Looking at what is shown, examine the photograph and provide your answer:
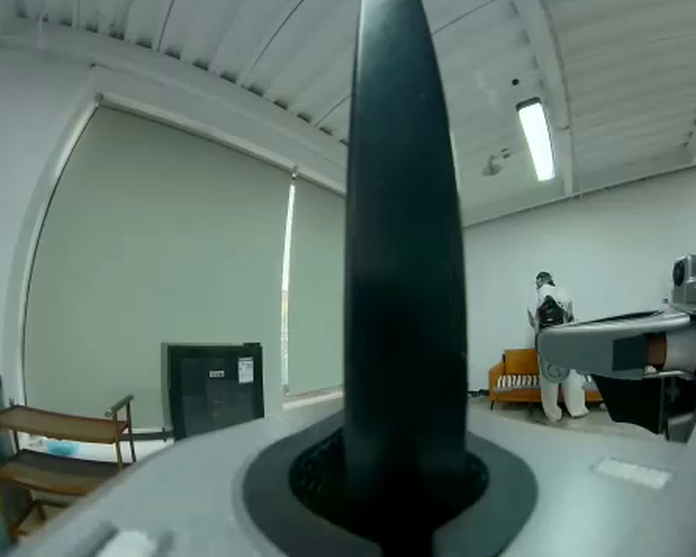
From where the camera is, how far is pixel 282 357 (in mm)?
1734

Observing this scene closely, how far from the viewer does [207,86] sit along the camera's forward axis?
130.6 centimetres

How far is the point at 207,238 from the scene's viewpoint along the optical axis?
4.941ft

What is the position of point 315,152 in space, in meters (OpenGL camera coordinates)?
(-0.317, 1.147, -2.014)

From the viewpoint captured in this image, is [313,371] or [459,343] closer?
[459,343]

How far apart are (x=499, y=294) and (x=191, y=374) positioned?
11.649 ft

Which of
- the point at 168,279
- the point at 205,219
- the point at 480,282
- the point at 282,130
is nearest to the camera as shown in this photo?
the point at 168,279

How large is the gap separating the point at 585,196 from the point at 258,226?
13.011 ft

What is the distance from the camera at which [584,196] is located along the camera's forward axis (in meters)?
2.188

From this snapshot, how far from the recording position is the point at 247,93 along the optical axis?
151.2 centimetres

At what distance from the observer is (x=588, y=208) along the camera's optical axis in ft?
7.029

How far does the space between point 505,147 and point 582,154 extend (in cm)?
95.5

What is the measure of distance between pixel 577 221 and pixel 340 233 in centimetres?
314.4

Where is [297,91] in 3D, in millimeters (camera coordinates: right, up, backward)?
(-421, 1446, -1554)

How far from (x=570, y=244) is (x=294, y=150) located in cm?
349.6

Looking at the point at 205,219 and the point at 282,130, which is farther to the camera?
the point at 282,130

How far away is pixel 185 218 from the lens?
1.419m

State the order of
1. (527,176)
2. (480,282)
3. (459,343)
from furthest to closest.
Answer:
(480,282)
(527,176)
(459,343)

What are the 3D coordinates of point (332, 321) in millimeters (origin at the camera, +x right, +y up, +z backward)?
(-143, -386, -2101)

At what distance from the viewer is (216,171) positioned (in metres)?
1.593

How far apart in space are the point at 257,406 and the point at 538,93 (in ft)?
9.141

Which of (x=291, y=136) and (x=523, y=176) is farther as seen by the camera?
(x=523, y=176)

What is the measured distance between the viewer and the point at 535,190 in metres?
2.517
